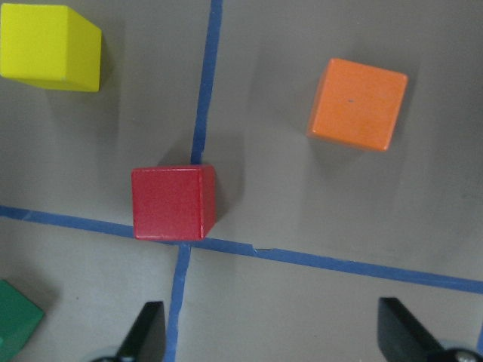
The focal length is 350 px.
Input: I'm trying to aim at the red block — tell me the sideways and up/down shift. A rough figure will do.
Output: 58 millimetres to the left, 39 millimetres up
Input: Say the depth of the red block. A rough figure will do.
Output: 234 millimetres
